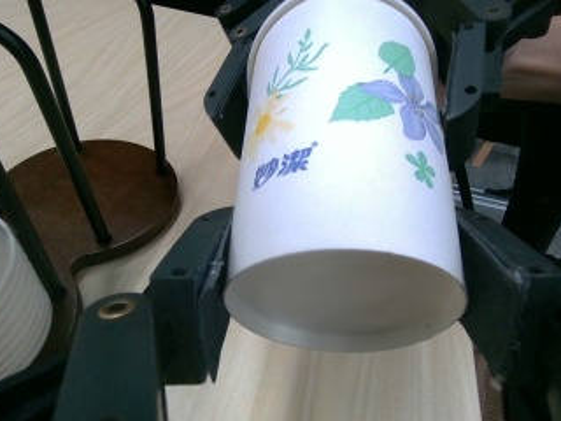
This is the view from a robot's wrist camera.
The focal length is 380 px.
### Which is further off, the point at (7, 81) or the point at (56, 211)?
point at (7, 81)

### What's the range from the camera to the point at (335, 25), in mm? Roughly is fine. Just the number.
89

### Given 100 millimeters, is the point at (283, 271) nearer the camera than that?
yes

